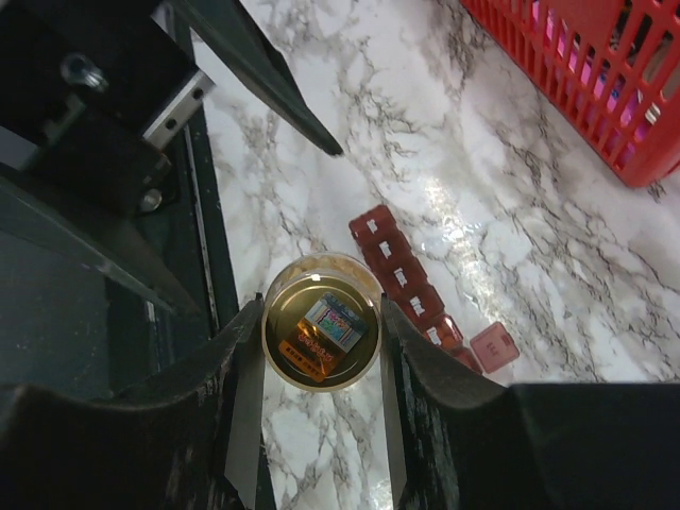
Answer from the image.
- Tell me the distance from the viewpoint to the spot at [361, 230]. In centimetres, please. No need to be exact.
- The spot at [361, 230] sits about 38cm away.
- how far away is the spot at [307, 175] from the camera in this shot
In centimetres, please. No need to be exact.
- I'd estimate 44cm.
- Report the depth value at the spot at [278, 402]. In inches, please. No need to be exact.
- Roughly 15in.
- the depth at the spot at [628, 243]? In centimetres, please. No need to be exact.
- About 33cm from the camera.
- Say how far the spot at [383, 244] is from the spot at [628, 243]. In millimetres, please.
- approx 195mm
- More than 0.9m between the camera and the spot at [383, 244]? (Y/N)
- N
